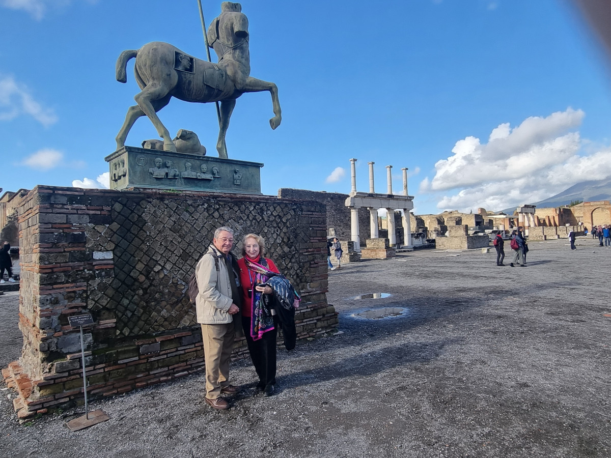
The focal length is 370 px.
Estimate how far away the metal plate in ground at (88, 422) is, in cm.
306.2
